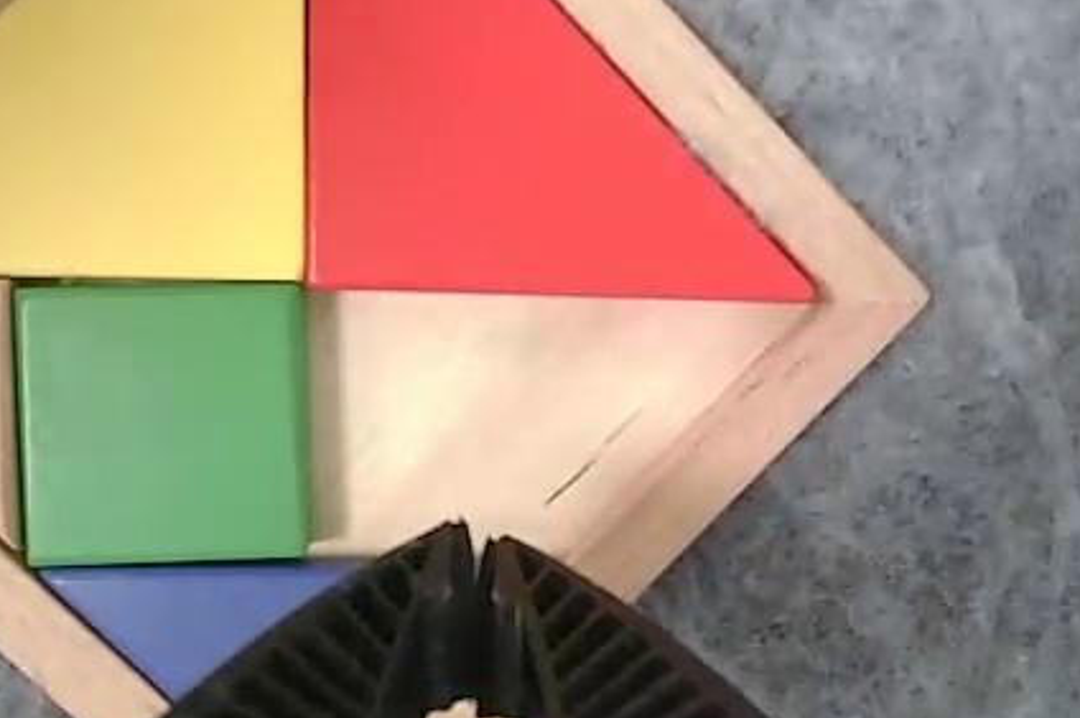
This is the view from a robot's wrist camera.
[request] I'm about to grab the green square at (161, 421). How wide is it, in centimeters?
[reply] 3.7 cm
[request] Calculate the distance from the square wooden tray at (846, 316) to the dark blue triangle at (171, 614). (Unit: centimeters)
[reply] 10.2 cm
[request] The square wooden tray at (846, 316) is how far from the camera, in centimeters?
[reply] 16.5 cm
